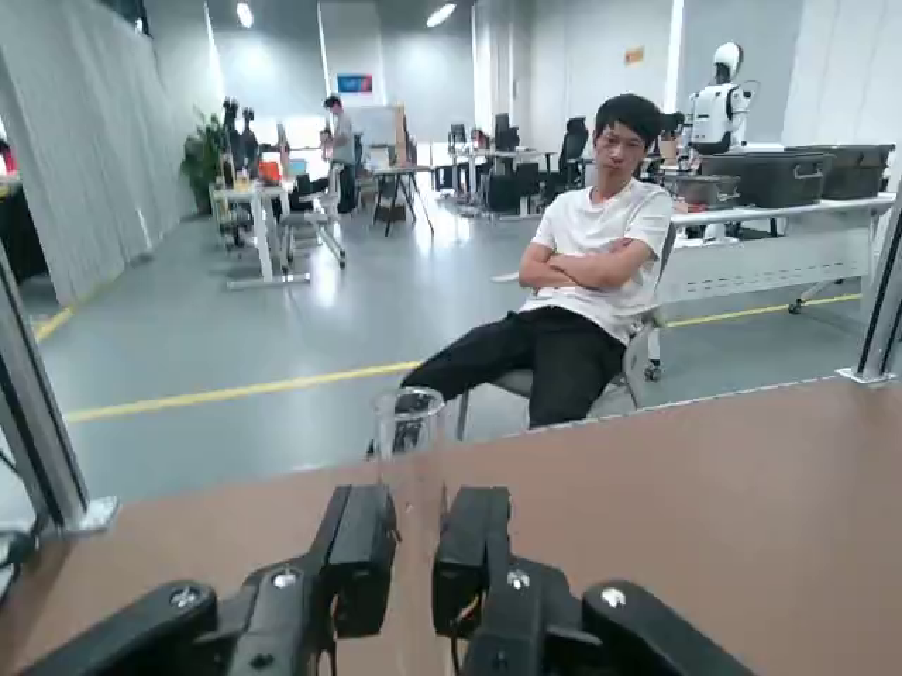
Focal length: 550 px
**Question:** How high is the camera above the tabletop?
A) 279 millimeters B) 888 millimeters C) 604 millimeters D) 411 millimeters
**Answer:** D

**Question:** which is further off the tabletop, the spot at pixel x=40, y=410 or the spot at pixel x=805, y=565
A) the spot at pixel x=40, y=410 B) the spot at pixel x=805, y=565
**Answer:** A

